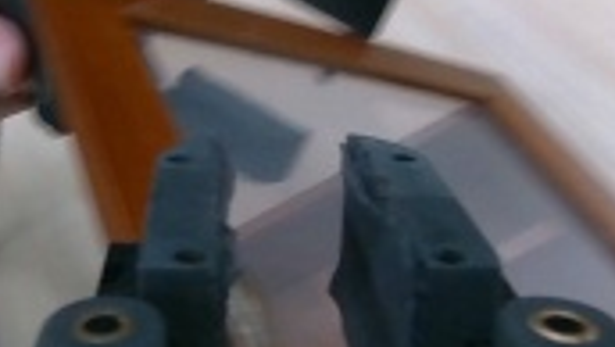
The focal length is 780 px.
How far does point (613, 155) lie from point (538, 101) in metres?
0.04

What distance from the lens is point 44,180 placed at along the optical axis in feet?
1.46

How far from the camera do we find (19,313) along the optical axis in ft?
1.29

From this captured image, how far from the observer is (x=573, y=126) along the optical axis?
14.62 inches

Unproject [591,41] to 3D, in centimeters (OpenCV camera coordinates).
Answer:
(13.8, -6.5, 39.9)

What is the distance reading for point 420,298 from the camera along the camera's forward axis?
0.08m

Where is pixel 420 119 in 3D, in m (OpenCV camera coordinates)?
(0.042, -0.020, 0.300)

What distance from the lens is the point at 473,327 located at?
3.14 inches

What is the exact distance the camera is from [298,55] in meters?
0.27

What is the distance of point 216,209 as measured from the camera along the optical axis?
0.09 m

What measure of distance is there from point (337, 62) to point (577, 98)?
0.15 m

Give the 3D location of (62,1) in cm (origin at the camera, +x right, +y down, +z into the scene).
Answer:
(-7.0, -4.9, 21.6)

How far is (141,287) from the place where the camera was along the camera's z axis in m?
0.08

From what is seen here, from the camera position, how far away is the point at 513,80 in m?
0.40

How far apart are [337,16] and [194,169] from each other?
0.20m
